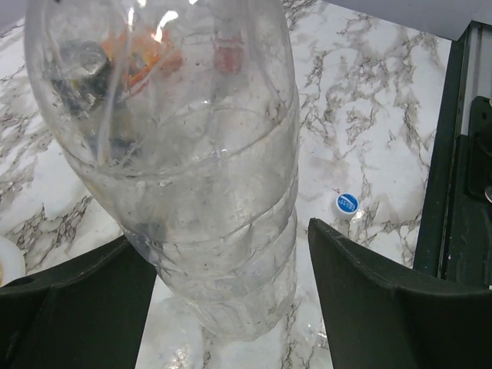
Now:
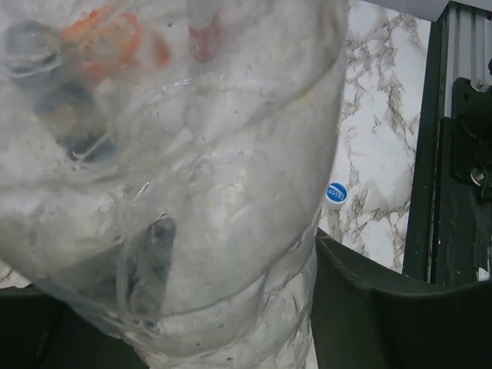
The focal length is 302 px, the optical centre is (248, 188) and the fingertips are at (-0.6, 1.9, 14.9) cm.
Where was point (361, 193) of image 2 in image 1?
[372, 205]
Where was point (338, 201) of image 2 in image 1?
[349, 211]
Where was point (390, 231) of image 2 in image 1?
[400, 244]
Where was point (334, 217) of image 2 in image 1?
[345, 227]
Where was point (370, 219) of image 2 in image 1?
[380, 231]
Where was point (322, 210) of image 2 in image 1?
[332, 219]
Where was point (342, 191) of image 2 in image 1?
[353, 202]
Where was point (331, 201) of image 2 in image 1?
[342, 211]
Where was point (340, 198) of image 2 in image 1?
[351, 209]
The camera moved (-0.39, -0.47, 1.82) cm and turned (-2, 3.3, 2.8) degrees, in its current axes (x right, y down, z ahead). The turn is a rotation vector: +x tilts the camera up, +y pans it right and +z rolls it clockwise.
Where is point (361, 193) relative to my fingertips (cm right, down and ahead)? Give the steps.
Same point in image 1: (372, 205)
Lens distortion: small
With the camera's turn undone = (372, 205) rotated by (2, -3.3, -2.8) degrees = (352, 189)
Shift in x = 352 - 361 = -9 px, too small to triangulate
Depth ≈ 36.9 cm
Right of the camera ≈ 14.0 cm
Down from the camera ≈ 0.6 cm
From the fingertips = (right, down, depth) - fingertips = (14.0, 0.6, 36.9) - (-0.6, 1.9, 14.9) = (14.6, -1.3, 22.0) cm
Between the fingers? no
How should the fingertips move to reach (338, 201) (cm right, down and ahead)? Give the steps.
Same point in image 1: (349, 211)
Lens distortion: small
With the camera's turn undone = (349, 211) rotated by (2, -3.3, -2.8) degrees = (331, 196)
Shift in x = 331 - 338 = -7 px, too small to triangulate
Depth ≈ 34.4 cm
Right of the camera = (x - centre x) · depth / focal length = (338 - 248) · 34.4 / 302 = 10.3 cm
Down from the camera = (y - centre y) · depth / focal length = (201 - 188) · 34.4 / 302 = 1.5 cm
From the fingertips = (right, down, depth) - fingertips = (10.3, 1.5, 34.4) - (-0.6, 1.9, 14.9) = (10.9, -0.4, 19.5) cm
Between the fingers? no
